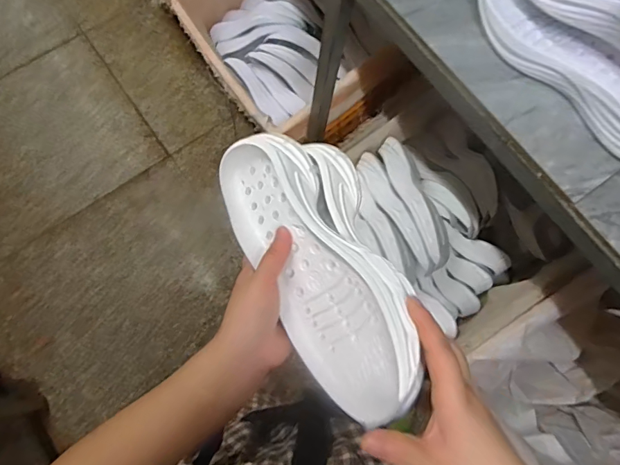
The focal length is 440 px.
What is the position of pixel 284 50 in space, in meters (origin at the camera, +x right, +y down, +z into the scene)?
(-0.065, -0.451, 1.101)

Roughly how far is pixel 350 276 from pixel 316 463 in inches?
7.35

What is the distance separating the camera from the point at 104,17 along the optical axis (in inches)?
65.71

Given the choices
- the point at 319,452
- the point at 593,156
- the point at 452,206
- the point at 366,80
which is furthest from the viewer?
the point at 366,80

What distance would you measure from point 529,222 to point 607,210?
53.3cm

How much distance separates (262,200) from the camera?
0.426m

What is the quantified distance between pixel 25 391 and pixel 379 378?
1352 millimetres

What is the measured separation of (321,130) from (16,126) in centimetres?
124.3

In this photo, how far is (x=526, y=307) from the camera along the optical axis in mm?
879

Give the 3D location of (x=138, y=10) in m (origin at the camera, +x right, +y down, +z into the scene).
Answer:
(-0.665, -0.859, 1.677)

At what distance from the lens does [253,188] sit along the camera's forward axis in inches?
17.09

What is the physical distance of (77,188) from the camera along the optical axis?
1478 millimetres

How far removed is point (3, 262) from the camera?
4.550 feet

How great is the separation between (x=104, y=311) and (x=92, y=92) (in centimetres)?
82.4

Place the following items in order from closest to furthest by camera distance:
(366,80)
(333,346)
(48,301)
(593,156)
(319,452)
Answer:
1. (333,346)
2. (319,452)
3. (593,156)
4. (366,80)
5. (48,301)

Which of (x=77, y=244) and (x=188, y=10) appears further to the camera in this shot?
(x=77, y=244)

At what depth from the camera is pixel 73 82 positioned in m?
1.618

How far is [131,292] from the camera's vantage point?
137.7 centimetres

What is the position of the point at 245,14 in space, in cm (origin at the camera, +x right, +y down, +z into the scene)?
(-16.9, -57.1, 115.2)

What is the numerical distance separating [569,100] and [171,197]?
1.229 meters

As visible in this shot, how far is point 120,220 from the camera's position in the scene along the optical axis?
1449mm

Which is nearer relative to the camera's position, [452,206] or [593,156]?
[593,156]

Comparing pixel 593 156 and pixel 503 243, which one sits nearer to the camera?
pixel 593 156
